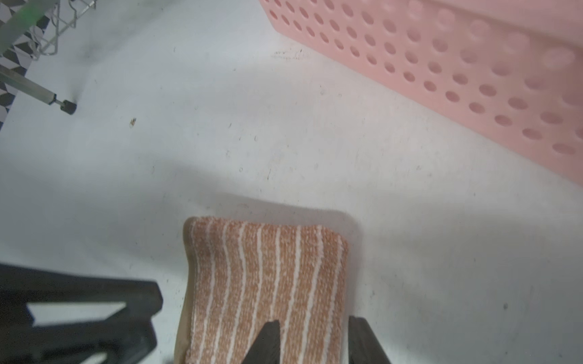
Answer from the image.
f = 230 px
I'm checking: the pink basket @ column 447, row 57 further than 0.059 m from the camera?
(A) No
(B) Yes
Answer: (B) Yes
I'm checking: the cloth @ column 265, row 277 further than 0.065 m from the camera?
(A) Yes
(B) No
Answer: (A) Yes
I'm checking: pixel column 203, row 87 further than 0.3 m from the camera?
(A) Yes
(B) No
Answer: (B) No
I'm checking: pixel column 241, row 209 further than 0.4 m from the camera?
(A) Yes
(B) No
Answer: (B) No
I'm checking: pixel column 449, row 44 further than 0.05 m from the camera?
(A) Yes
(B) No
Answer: (A) Yes
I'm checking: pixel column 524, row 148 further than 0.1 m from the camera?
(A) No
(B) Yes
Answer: (B) Yes
